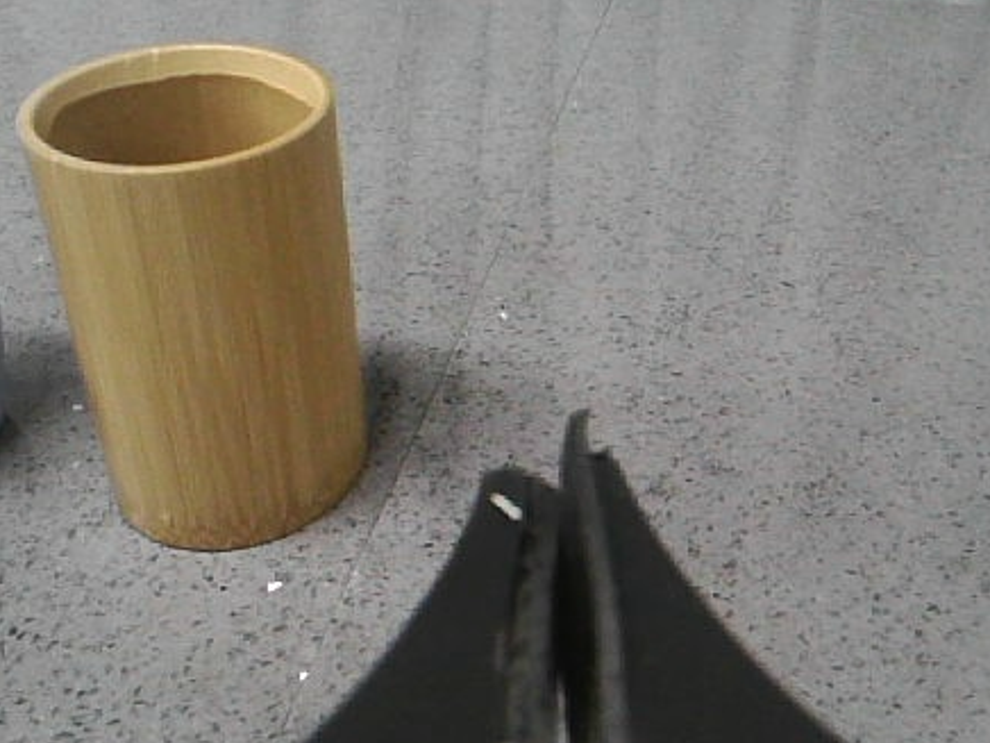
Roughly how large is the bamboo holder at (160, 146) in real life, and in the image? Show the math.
Physical size: about 15.1 cm
Opposite edges: (159, 49), (285, 535)
Size in the image = sqrt((285 - 159)^2 + (535 - 49)^2) = 502 px
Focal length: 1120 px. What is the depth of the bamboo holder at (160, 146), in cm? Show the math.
Depth = focal length * physical size / size in the image = 1120 * 15.1 / 502 = 33.7 cm
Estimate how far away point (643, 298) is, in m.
0.450
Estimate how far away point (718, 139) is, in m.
0.575
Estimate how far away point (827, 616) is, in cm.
31.6
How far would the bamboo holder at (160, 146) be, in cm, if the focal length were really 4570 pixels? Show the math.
Depth = focal length * physical size / size in the image = 4570 * 15.1 / 502 = 137.5 cm
